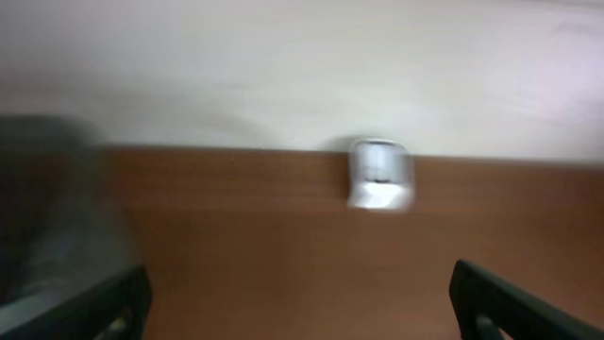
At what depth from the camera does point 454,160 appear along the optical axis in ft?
2.42

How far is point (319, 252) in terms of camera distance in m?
0.57

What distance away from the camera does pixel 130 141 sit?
2.127ft

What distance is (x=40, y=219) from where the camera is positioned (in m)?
0.50

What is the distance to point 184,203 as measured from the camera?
59.1 centimetres

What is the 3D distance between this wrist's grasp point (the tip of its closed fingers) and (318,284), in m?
0.47

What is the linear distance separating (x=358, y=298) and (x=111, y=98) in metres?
0.57

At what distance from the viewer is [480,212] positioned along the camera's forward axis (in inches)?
25.98

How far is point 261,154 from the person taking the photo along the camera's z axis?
0.68 metres

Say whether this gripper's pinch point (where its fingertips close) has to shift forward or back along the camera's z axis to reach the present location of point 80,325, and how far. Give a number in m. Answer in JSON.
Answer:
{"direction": "back", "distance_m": 0.029}

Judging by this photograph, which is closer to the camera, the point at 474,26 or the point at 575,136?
the point at 474,26

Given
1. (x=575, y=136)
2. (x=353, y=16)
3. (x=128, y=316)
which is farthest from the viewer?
(x=575, y=136)

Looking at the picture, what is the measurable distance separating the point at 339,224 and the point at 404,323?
0.668 ft

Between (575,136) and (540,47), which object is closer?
(540,47)

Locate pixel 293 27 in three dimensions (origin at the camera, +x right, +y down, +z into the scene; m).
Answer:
(-0.014, -0.214, 0.458)

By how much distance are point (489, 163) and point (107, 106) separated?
848 mm

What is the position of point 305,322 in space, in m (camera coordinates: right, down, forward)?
(0.003, 0.247, 0.496)

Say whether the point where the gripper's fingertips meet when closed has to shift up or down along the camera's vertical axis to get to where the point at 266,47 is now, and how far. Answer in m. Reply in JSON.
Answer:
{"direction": "up", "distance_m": 0.228}

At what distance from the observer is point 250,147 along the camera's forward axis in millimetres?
686

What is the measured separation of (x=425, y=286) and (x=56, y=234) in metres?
0.63

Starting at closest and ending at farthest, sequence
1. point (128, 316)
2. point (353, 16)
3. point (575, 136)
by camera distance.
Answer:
point (128, 316)
point (353, 16)
point (575, 136)

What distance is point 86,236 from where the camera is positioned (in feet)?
1.62

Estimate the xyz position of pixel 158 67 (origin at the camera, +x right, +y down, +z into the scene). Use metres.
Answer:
(-0.241, -0.171, 0.506)

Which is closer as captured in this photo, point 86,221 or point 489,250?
point 86,221

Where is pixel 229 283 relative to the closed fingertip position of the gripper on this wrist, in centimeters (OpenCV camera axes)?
(-12.3, 15.8, 42.2)

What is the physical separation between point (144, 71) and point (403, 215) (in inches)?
21.77

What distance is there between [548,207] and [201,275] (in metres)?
0.76
